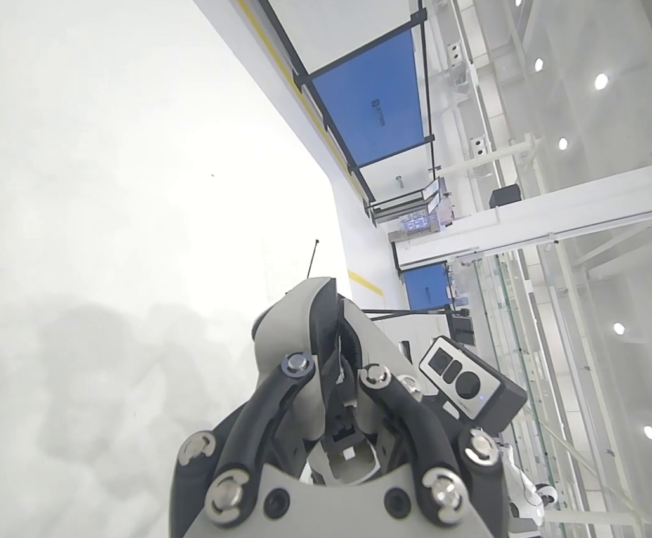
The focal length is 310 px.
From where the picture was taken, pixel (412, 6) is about 6.4 feet away.
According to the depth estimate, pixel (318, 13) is 6.6 feet from the camera.
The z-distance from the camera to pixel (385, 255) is 13.1 feet.
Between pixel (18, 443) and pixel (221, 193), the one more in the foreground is pixel (18, 443).
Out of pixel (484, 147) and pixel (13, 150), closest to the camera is pixel (13, 150).
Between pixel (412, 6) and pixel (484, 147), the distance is 8.8 feet.
